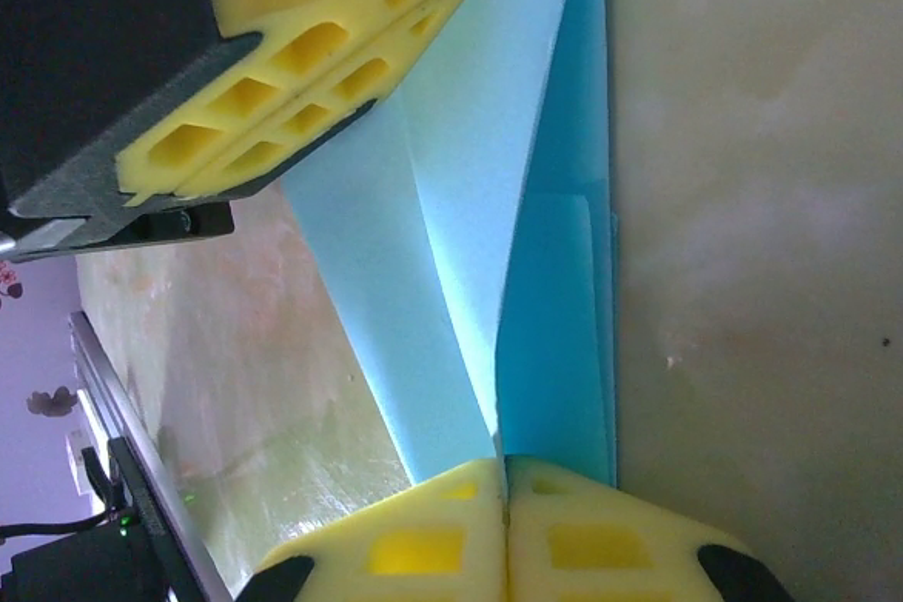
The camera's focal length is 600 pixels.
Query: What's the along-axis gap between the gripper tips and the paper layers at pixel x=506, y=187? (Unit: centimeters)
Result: 1.5 cm
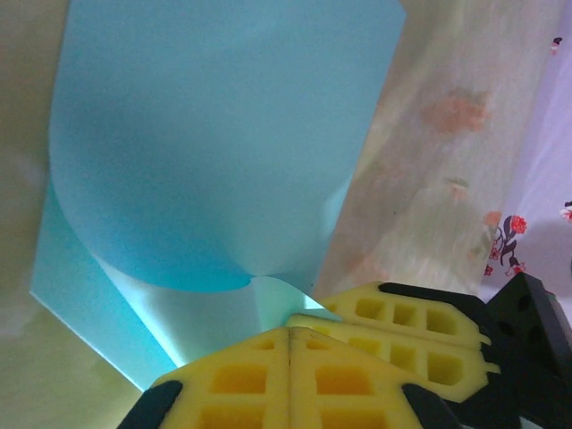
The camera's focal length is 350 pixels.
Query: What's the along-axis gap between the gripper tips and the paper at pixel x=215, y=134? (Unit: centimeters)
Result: 1.6 cm
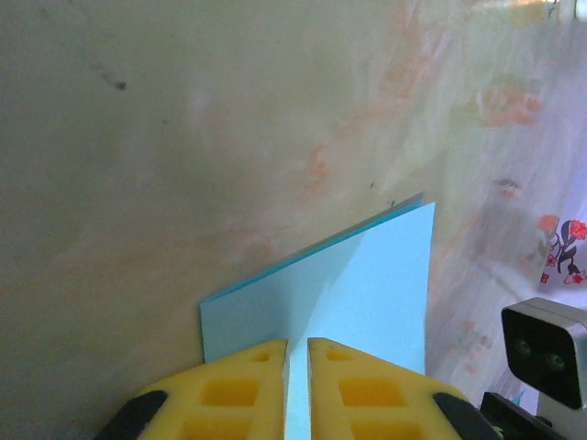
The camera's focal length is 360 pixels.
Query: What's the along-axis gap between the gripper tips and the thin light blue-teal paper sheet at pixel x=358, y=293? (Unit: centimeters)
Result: 2.3 cm
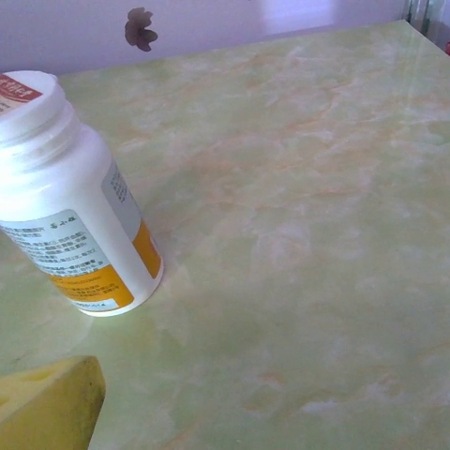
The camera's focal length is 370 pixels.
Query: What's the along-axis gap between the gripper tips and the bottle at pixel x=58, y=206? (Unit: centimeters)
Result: 4.9 cm
